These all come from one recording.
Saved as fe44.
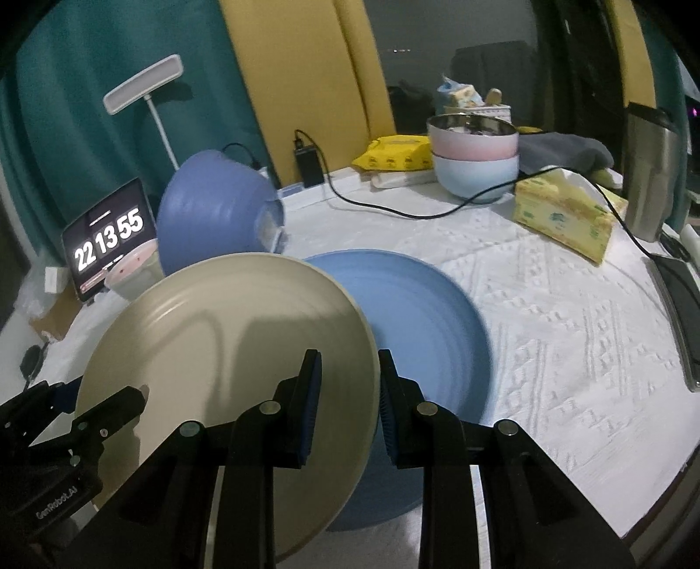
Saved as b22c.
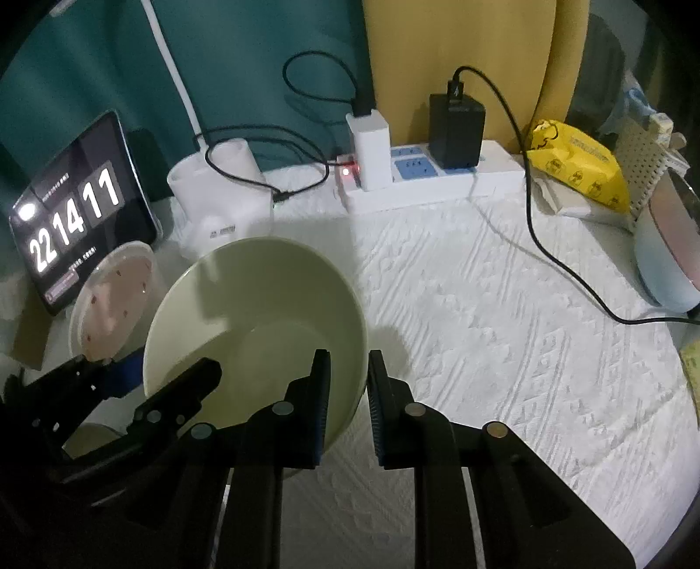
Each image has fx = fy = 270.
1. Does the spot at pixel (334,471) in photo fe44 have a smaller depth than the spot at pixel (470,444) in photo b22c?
no
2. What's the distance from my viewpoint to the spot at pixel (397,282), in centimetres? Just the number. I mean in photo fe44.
20.5
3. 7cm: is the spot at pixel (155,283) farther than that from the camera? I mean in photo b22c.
yes
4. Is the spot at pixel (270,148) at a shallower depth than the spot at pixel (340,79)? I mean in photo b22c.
no
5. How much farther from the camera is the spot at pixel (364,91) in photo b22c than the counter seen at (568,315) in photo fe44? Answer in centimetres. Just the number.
6.6
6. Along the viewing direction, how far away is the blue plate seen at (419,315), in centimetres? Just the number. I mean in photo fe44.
18.7
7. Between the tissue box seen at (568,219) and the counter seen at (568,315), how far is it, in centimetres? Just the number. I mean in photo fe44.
10.2
